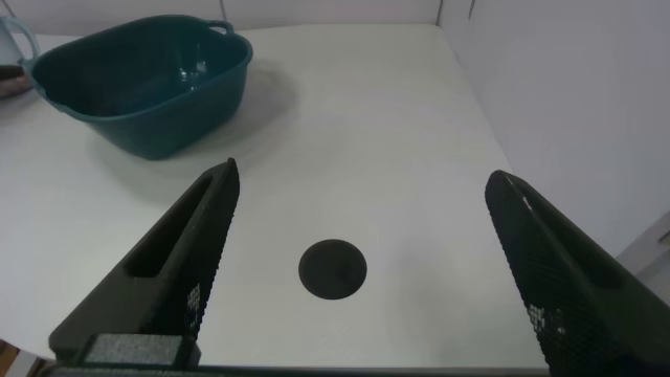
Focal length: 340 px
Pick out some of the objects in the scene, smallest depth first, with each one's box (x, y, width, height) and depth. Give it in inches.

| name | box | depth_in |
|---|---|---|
| black round disc | [298, 240, 68, 60] | 11.4 |
| teal plastic basin | [26, 16, 226, 143] | 18.7 |

